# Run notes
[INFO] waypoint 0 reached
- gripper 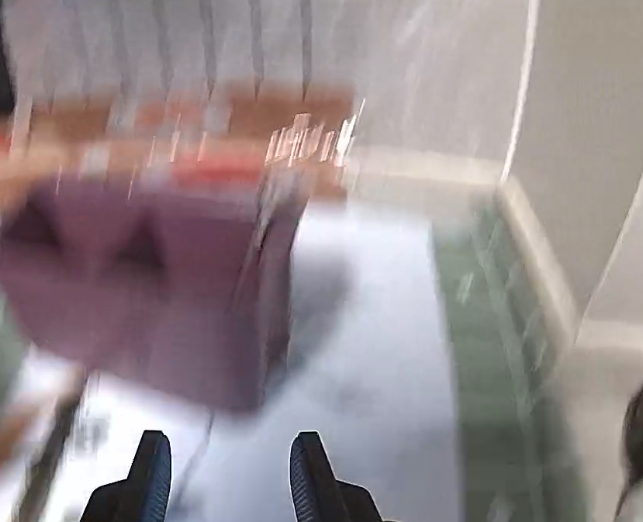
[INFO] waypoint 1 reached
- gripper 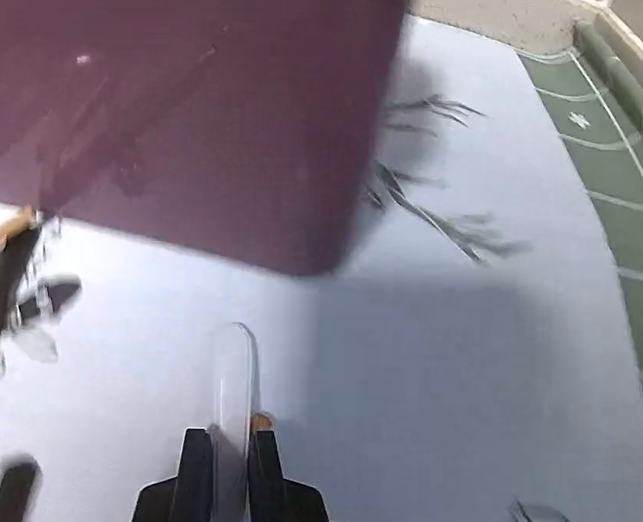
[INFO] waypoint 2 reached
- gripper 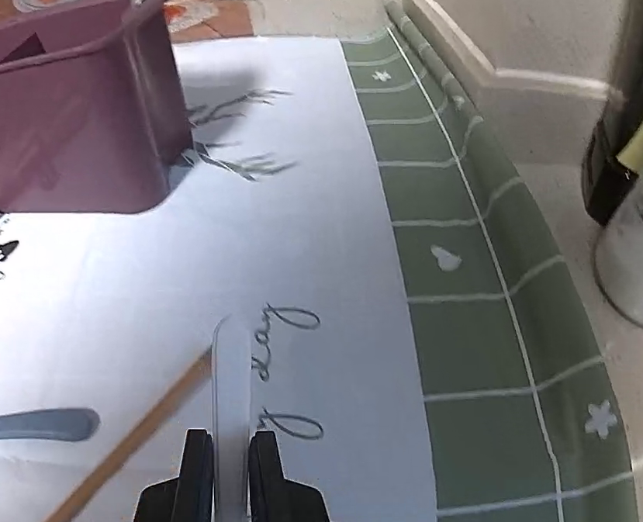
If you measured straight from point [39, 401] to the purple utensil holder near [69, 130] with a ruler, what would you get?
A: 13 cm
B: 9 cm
A
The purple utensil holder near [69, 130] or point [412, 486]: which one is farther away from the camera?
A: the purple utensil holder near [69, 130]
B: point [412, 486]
A
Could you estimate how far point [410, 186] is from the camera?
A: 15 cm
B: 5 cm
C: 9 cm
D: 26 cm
D
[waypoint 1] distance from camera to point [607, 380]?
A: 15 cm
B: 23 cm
A
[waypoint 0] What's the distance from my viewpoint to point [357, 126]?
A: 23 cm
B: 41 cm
B
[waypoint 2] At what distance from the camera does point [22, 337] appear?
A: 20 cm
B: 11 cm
A
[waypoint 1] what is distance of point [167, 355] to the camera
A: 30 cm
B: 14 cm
B
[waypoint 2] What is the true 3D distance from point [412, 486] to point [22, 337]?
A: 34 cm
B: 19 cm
B
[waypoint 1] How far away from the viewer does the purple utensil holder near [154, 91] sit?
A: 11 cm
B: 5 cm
A
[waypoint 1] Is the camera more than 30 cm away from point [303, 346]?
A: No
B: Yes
A
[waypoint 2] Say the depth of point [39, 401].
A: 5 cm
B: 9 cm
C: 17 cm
C
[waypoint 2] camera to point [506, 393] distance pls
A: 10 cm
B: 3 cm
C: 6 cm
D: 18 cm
D
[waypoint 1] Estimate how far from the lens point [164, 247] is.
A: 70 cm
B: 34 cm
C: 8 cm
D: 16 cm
D
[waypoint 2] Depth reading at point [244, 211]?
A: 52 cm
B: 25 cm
B
